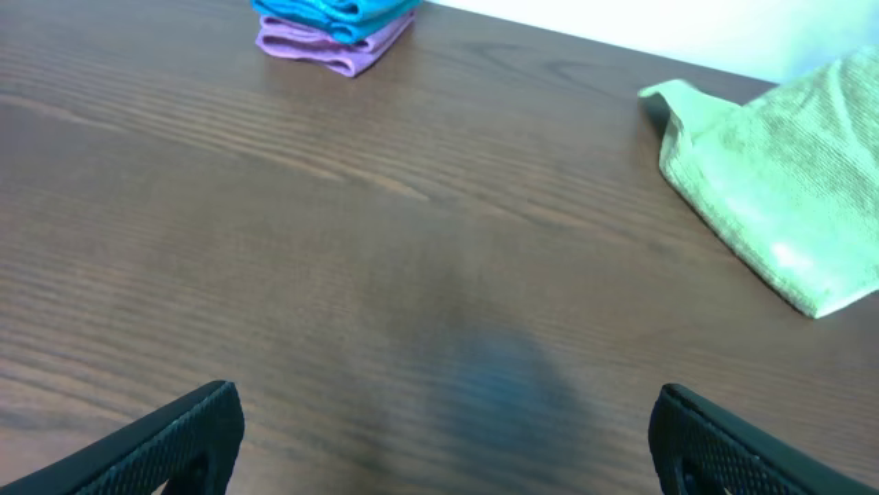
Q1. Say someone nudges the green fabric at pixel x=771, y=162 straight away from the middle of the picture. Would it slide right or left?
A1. right

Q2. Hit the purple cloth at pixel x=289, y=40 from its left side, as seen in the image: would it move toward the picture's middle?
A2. yes

